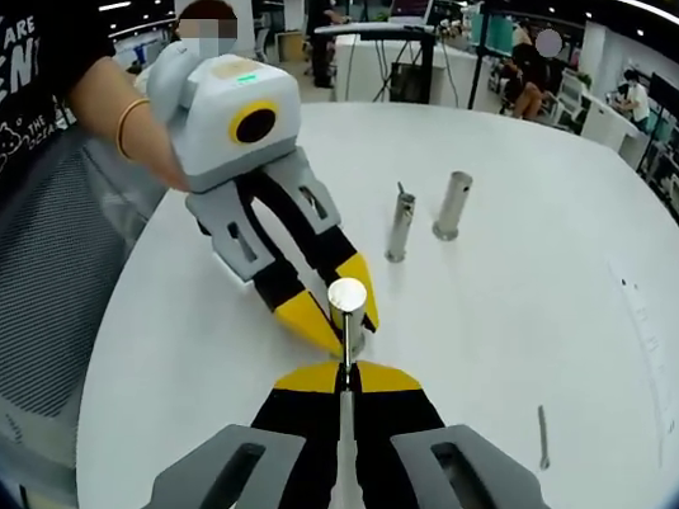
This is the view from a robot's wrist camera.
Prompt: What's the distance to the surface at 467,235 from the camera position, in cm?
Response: 24.7 cm

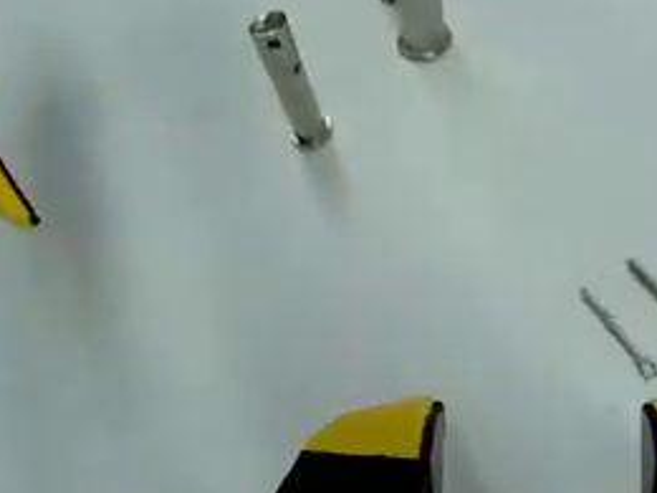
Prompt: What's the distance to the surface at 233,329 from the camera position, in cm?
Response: 19.7 cm

